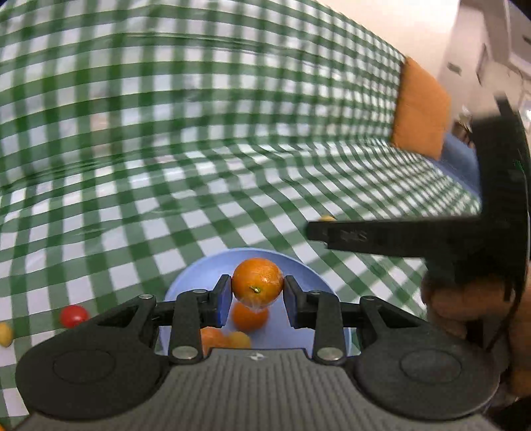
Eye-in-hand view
1. To narrow the gap between the red tomato located at (72, 315) and the bigger orange fruit located at (257, 278) by nudging only the bigger orange fruit located at (257, 278), which side of the bigger orange fruit located at (257, 278) do you touch, right or left, in the camera's view?
Right.
2. A crop window is centered on the small yellow fruit located at (238, 340). To re-center it on the red tomato located at (72, 315), which way should it slide, left or right?
Left.
3. If the arm drove the camera straight at either of the bigger orange fruit located at (257, 278) or the small yellow fruit located at (238, 340) at the same speed, which would leave less time to stop before impact?
The bigger orange fruit.
